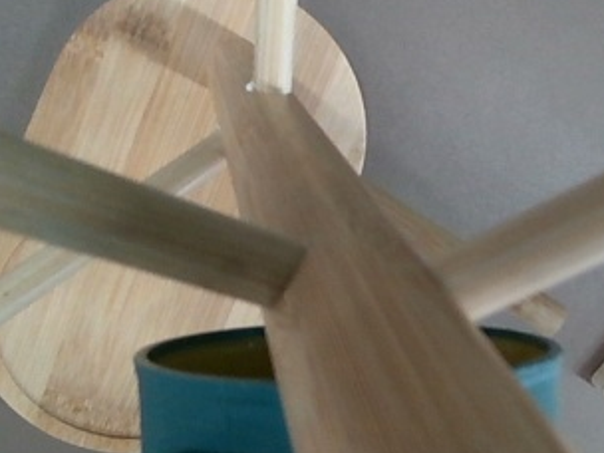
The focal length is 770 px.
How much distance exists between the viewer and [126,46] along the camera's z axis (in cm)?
31.0

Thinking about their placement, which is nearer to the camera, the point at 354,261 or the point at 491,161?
the point at 354,261

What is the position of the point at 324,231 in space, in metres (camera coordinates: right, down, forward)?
(0.003, 0.001, 0.105)

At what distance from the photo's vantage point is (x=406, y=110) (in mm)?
344

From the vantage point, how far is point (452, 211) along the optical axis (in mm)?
363

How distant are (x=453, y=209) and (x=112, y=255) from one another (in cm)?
29.2

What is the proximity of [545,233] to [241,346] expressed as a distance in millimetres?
84

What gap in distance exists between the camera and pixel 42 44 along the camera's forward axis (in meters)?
0.315

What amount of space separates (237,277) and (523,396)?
4.0 centimetres

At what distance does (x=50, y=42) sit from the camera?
1.035 ft

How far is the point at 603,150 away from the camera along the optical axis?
0.364m

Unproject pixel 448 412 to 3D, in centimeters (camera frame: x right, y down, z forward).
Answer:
(1.2, 1.5, 6.3)

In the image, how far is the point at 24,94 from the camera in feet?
1.051

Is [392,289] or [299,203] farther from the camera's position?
[299,203]

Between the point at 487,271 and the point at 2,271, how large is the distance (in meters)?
0.282

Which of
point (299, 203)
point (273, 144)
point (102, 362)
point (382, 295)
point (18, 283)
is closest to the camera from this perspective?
point (382, 295)

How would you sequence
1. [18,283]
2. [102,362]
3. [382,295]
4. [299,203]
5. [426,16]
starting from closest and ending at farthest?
[382,295] → [299,203] → [18,283] → [426,16] → [102,362]

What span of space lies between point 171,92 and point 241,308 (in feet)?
0.329

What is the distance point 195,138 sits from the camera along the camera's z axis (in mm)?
324

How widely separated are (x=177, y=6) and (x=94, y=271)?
115mm

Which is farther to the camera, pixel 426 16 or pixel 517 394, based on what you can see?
pixel 426 16

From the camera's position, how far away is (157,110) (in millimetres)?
319

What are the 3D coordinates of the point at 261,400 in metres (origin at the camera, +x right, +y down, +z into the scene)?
(-0.005, 0.024, 0.108)
